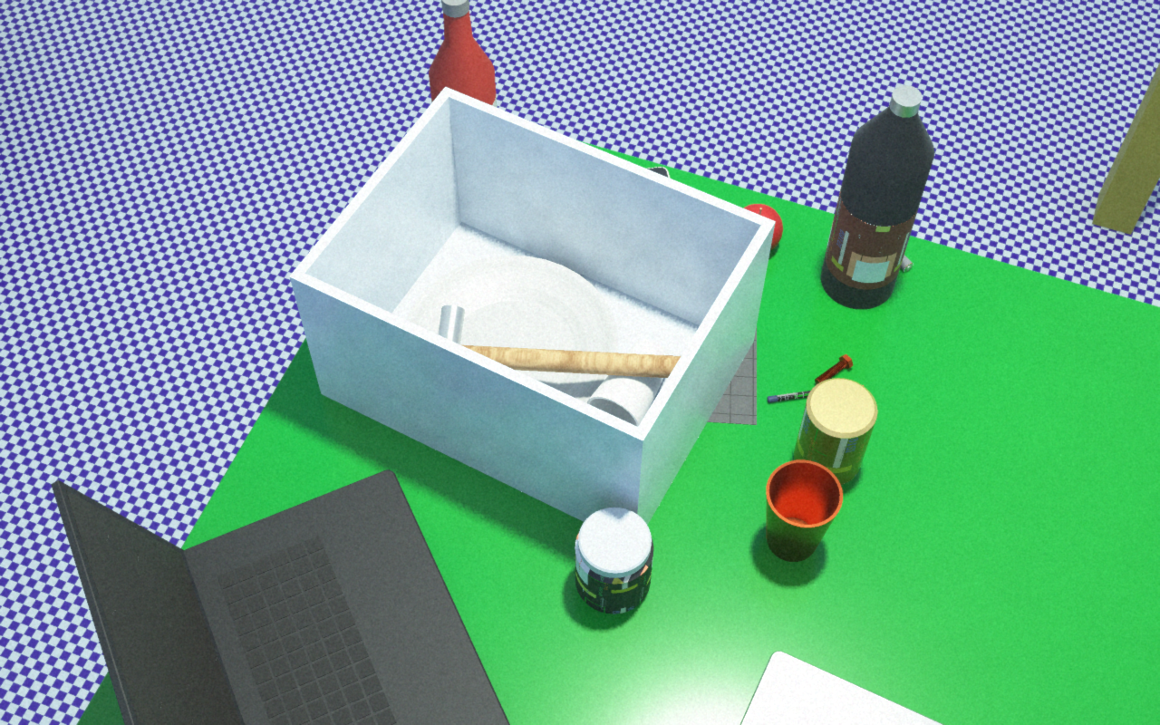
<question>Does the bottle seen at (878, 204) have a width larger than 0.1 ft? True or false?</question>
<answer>true</answer>
